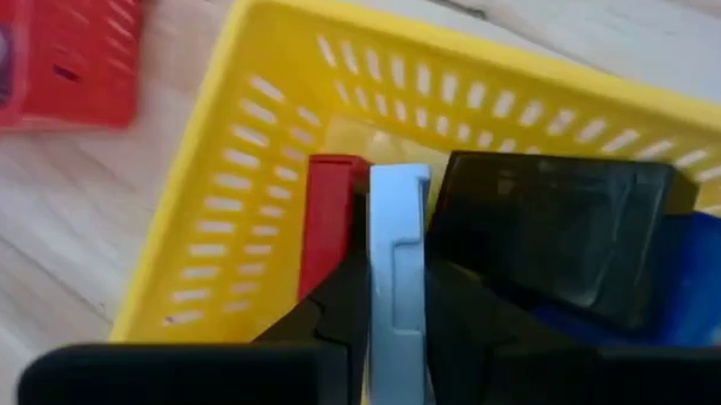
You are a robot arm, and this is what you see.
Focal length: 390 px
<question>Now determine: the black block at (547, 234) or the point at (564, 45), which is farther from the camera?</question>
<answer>the point at (564, 45)</answer>
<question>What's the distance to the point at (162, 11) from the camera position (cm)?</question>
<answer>16.4 cm</answer>
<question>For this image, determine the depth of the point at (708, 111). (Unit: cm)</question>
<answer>7.4 cm</answer>
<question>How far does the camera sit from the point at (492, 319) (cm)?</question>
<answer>6.7 cm</answer>
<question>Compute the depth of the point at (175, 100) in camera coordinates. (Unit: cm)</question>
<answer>16.1 cm</answer>
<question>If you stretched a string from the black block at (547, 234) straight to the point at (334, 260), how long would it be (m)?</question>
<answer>0.054 m</answer>
